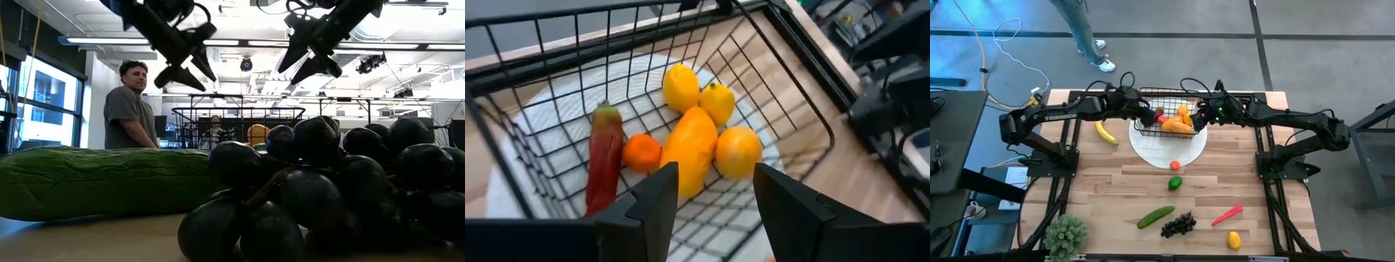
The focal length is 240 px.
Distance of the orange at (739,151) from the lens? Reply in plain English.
It's 27 cm away.
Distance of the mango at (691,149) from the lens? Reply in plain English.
It's 26 cm away.
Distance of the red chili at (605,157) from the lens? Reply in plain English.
It's 23 cm away.
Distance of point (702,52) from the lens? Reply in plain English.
It's 41 cm away.
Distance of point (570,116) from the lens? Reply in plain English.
It's 27 cm away.
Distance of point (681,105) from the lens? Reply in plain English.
It's 31 cm away.
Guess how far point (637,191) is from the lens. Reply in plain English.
7 cm from the camera.
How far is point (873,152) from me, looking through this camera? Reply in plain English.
Depth: 51 cm.
